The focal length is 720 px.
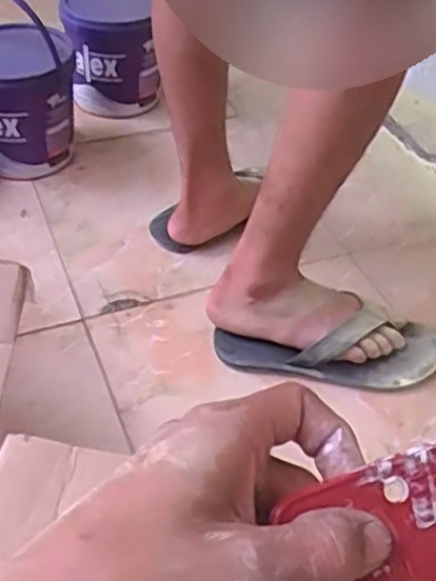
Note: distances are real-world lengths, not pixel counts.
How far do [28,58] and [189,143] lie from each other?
1.004ft

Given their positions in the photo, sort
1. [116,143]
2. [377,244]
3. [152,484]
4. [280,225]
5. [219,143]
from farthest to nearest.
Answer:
[116,143] > [377,244] > [219,143] > [280,225] > [152,484]

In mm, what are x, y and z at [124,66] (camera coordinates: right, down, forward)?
(-162, -390, 1223)

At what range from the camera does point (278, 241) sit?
85.2cm

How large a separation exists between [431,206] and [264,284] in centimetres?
42.6

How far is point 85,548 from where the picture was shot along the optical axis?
0.227m

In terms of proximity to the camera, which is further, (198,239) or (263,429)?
(198,239)

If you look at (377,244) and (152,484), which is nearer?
(152,484)

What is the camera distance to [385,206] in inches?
45.89

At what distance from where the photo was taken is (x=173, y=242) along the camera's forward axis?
1.029 metres

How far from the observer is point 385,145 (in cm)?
127.7

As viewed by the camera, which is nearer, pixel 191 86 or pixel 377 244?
pixel 191 86

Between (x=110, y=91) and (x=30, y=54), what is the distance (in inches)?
9.26

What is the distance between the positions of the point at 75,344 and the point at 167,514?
0.711m

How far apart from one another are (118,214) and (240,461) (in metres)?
0.909

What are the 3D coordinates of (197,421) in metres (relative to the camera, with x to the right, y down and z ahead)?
(-0.007, 0.046, 0.254)

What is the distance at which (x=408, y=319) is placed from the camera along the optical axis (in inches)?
37.69

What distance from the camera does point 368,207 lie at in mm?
1162

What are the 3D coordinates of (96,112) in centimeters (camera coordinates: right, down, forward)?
(-22.3, -32.8, 129.3)

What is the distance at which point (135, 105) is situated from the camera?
1.292 meters

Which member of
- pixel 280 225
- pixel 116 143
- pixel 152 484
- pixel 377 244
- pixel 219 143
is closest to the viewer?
pixel 152 484

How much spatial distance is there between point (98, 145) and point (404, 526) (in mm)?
1072

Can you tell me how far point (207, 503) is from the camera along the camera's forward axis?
0.775ft
